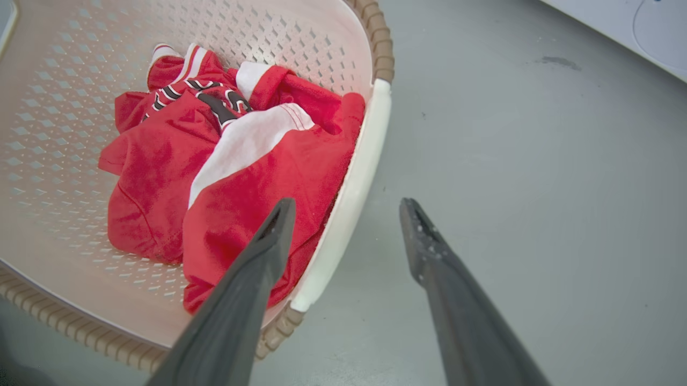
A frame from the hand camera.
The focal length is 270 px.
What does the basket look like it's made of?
It looks like it's made of plastic.
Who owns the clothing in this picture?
I can't tell from the photo who it belongs to.
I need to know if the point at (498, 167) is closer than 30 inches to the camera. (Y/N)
Y
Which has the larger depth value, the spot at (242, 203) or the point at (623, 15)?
point at (623, 15)
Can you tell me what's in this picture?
A pale basket with a tan and white rim holds crumpled red and white fabric on a grey surface, with two dark gripper fingers in the foreground.
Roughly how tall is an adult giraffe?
An adult giraffe is usually about 4 to 6 metres tall.
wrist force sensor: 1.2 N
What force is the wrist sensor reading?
1.2 N
